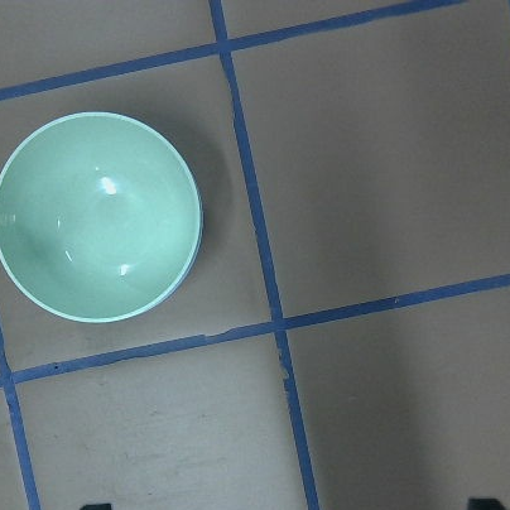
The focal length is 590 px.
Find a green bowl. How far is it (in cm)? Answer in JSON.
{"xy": [99, 221], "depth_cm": 48.6}
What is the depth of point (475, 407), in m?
0.497
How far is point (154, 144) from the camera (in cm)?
43.7
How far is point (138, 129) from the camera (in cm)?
42.8
